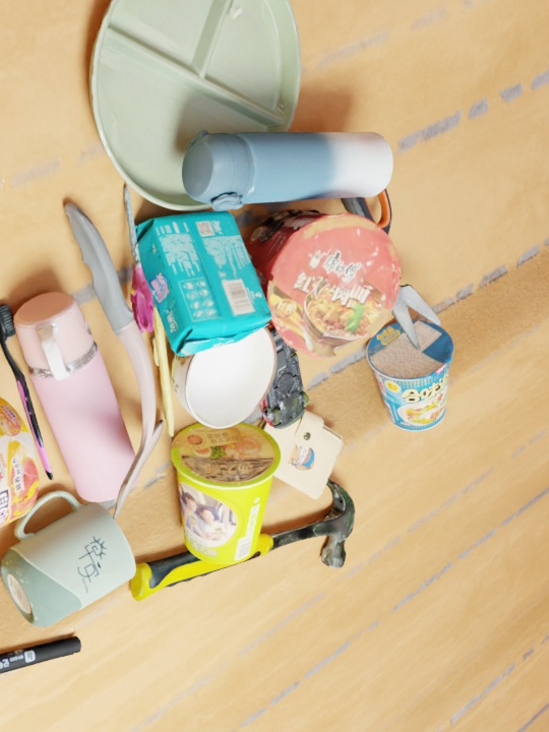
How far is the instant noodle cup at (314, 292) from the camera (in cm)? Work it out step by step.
Edge pixels: (254, 267), (401, 268)
Physical size across the view ≈ 14.3 cm
Apparent size = √((401 − 254)² + (268 − 267)²) = 147 px
Focal length ≈ 930 px
Depth = focal length × physical size ÷ apparent size = 930 × 14.3 ÷ 147 = 90.5 cm
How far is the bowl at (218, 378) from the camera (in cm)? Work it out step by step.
Edge pixels: (176, 397), (276, 361)
Physical size across the view ≈ 10.5 cm
Apparent size = √((276 − 176)² + (397 − 361)²) = 106 px
Depth = focal length × physical size ÷ apparent size = 930 × 10.5 ÷ 106 = 92.1 cm
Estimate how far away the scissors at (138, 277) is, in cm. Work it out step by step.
Edge pixels: (124, 186), (152, 332)
Physical size across the view ≈ 13.2 cm
Apparent size = √((152 − 124)² + (332 − 186)²) = 149 px
Depth = focal length × physical size ÷ apparent size = 930 × 13.2 ÷ 149 = 82.4 cm
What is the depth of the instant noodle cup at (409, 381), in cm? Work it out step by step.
Edge pixels: (416, 319), (415, 430)
Physical size across the view ≈ 13.3 cm
Apparent size = √((416 − 415)² + (430 − 319)²) = 111 px
Depth = focal length × physical size ÷ apparent size = 930 × 13.3 ÷ 111 = 111.4 cm
